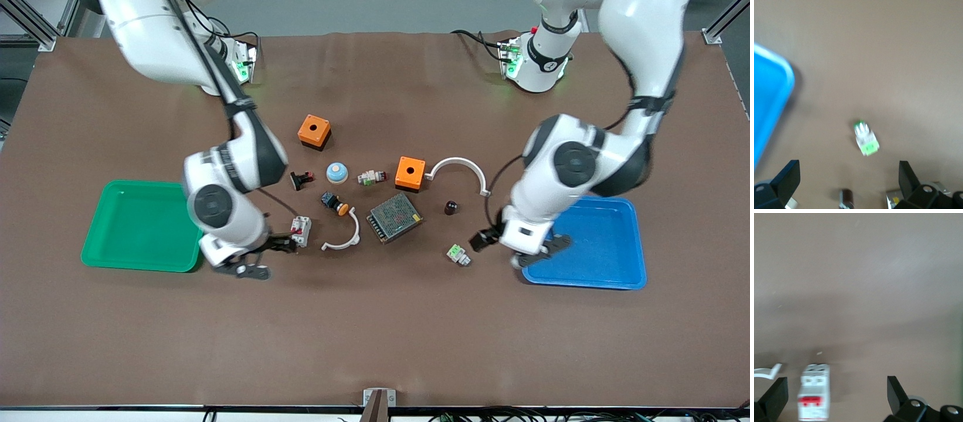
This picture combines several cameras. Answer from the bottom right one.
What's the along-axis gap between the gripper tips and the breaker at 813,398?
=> 6.7 centimetres
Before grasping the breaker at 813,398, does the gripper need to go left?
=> yes
